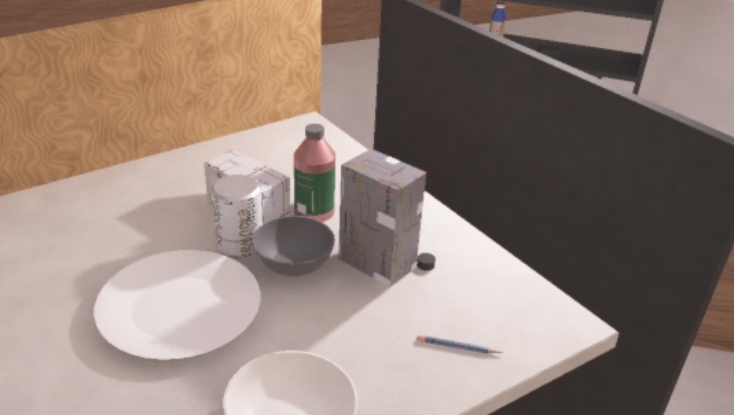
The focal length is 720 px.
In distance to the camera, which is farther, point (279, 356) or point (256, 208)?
point (256, 208)

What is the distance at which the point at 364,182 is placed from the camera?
1.00 metres

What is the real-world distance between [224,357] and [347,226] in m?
0.27

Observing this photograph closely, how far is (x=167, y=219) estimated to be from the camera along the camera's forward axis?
118.0 cm

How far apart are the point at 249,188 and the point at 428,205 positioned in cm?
33.5

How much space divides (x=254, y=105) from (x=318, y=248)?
44.8 cm

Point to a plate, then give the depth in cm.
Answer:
(178, 304), 100.1 cm

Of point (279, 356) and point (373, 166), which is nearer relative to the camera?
point (279, 356)

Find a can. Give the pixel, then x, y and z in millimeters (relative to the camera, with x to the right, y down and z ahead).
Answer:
(237, 213), at (-191, 9, 1054)

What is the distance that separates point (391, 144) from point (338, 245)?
23.39 inches

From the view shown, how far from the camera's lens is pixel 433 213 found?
4.032 feet

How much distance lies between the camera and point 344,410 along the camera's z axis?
843mm

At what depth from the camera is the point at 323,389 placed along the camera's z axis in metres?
0.88

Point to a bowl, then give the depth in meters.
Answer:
[290, 403], 0.865 meters

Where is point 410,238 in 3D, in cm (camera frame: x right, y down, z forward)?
(6.2, 4.5, 105.0)

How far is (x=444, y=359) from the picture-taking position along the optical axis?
94.7 cm

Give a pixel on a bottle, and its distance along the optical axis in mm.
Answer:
(315, 176), 1141 mm

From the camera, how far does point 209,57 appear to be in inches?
52.23

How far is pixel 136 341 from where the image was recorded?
3.034 feet

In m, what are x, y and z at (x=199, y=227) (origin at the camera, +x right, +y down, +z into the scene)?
(-0.273, 0.033, 1.165)
